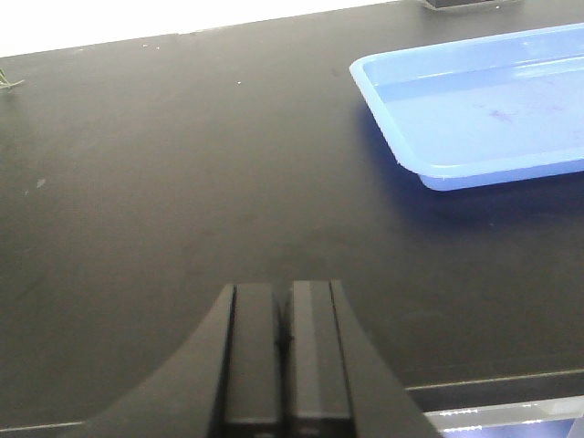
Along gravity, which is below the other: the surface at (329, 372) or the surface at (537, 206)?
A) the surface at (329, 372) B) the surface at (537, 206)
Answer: B
